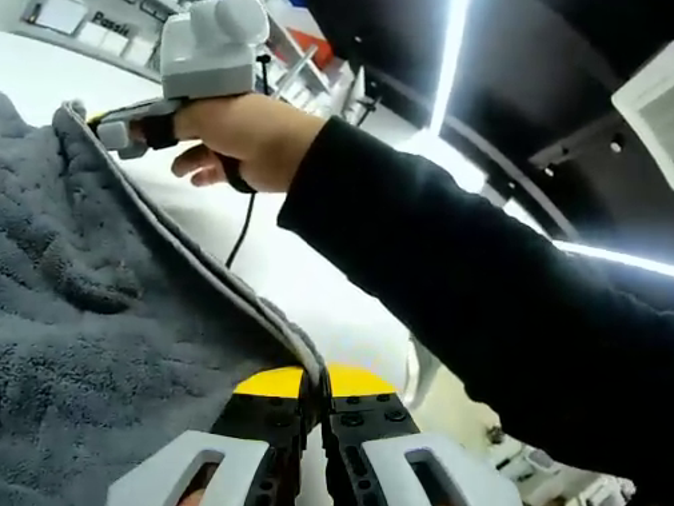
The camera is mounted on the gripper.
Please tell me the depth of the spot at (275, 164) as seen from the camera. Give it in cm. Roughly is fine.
I'd say 18 centimetres.
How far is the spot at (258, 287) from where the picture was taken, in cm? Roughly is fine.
22 centimetres or so.
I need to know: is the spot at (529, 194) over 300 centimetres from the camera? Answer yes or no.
Yes.
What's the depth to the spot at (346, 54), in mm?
The depth is 4050 millimetres.
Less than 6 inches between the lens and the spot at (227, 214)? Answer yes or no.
No.
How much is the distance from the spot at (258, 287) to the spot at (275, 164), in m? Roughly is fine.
About 0.10 metres, straight-line.
